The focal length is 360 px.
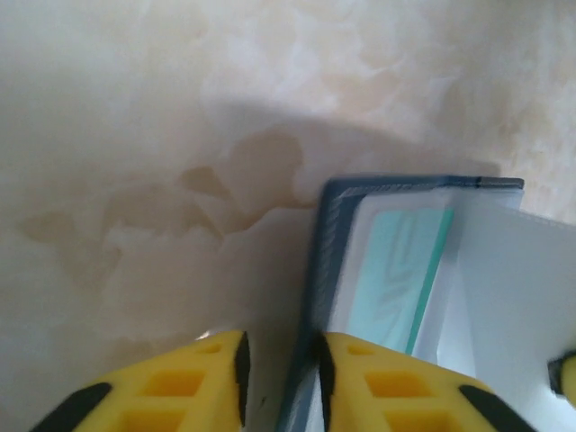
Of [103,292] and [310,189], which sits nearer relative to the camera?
[103,292]

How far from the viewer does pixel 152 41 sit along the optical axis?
0.083m

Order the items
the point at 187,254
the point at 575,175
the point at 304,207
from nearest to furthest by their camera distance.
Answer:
the point at 187,254 < the point at 304,207 < the point at 575,175

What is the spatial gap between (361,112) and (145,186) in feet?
0.257

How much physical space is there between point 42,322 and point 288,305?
68 millimetres

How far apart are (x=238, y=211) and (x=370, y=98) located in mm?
65

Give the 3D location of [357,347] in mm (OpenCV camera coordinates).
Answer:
(17, 29, 80)

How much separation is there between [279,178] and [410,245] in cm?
7.4

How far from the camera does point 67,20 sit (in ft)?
0.239

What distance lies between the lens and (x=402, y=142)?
14.0cm

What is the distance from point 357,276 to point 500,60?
0.136 metres

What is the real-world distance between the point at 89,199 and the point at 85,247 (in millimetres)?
11

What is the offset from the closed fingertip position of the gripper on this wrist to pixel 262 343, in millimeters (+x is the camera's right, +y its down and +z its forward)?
(-7, 5, 19)

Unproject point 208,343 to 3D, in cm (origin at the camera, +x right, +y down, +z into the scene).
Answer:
(-1.7, 2.9, 8.1)

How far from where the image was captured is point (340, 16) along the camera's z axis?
0.114 meters

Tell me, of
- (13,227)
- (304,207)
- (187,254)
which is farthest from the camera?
(304,207)

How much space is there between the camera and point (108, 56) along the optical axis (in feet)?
0.256

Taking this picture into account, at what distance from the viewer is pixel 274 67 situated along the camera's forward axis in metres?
0.103

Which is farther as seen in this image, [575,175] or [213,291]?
[575,175]

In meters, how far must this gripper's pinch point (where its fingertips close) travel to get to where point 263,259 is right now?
0.027

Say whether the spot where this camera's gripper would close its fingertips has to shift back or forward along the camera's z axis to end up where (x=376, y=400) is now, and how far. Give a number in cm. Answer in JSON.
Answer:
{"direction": "back", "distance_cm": 3.5}

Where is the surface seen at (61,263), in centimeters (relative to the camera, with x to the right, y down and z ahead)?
(-4.9, 1.0, 7.8)

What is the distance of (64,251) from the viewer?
0.078m

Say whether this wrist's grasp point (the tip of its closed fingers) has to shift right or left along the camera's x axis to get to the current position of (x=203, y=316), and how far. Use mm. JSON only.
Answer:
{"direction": "left", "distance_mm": 23}

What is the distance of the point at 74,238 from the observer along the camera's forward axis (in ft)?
0.259

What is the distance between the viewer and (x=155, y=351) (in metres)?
0.093

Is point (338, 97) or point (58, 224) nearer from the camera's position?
point (58, 224)
